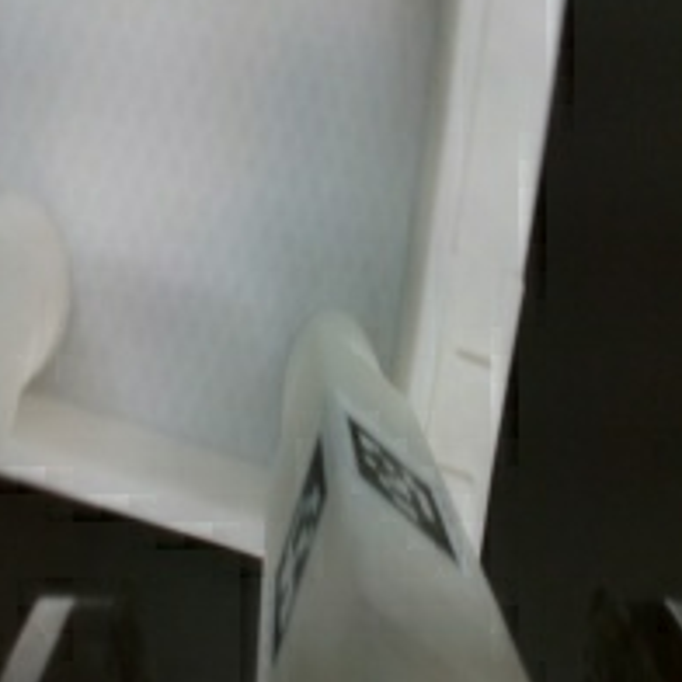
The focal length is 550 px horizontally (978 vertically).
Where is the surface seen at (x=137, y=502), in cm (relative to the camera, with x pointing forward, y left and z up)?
(15.6, 5.8, -2.6)

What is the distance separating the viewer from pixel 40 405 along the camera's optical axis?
170 millimetres

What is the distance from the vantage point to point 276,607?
106 millimetres

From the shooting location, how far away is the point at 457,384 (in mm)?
162

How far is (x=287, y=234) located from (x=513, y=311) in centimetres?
7.1

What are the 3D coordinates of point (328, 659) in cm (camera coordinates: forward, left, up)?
(7.4, 0.2, -2.4)

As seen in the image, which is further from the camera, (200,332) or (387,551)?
(200,332)

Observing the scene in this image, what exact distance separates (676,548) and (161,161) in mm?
199

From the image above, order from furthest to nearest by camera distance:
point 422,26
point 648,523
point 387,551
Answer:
point 648,523
point 422,26
point 387,551

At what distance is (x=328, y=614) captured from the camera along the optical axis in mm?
78

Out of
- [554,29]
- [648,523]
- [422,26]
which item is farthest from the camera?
[648,523]

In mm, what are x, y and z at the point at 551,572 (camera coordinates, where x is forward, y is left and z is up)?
(204, -77, -48)

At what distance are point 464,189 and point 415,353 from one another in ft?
0.096

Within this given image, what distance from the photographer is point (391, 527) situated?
0.089 m

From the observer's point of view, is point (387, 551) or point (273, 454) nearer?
point (387, 551)

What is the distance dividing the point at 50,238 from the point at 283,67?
77 millimetres

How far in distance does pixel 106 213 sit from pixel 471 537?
0.127 m

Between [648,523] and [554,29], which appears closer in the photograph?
[554,29]

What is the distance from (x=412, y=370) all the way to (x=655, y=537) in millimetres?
112

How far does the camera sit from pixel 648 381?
0.198 m

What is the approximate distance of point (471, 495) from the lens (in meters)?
0.167

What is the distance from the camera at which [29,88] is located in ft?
0.544

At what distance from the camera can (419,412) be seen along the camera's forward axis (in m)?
0.162
